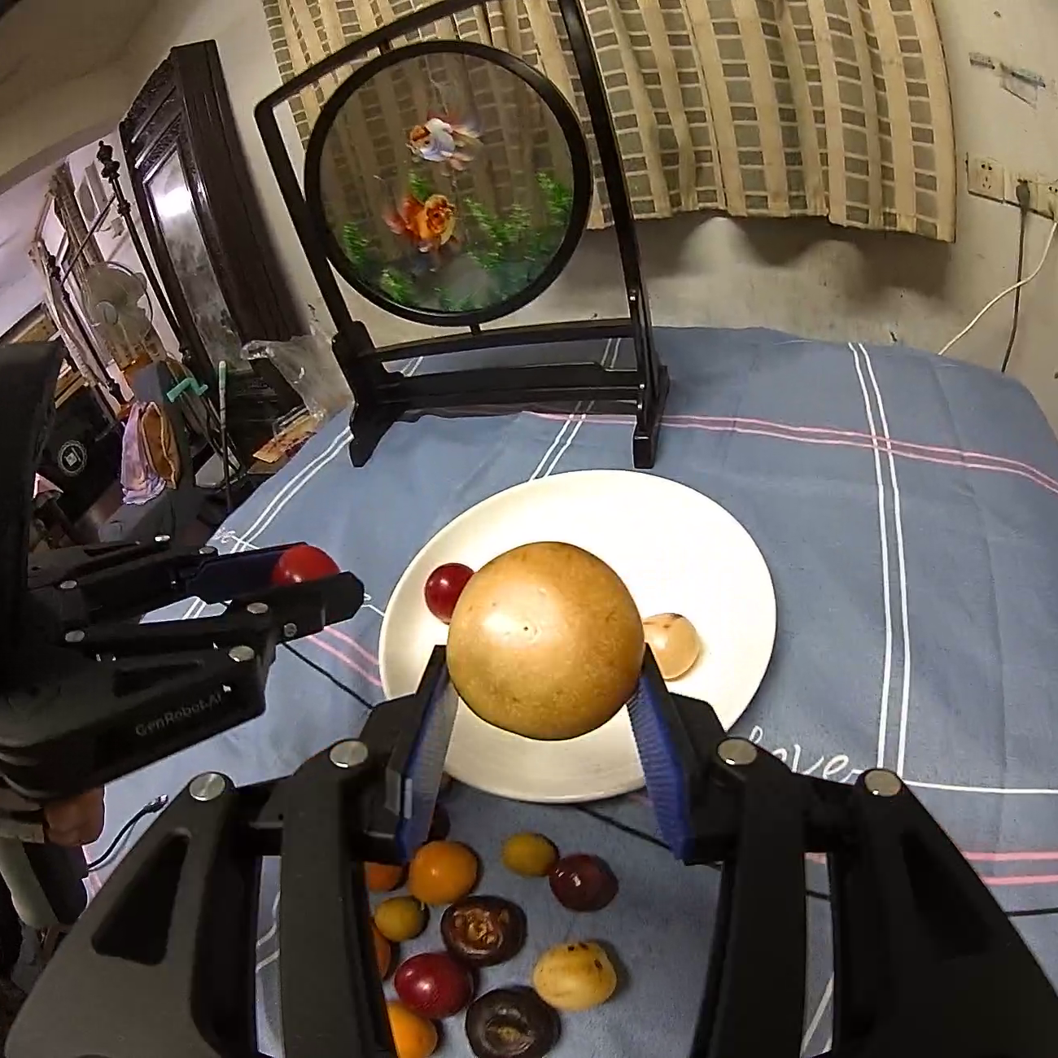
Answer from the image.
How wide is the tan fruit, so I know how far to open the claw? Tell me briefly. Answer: 0.043 metres or so.
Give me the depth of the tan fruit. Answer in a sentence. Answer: The camera is 0.098 metres from the tan fruit.
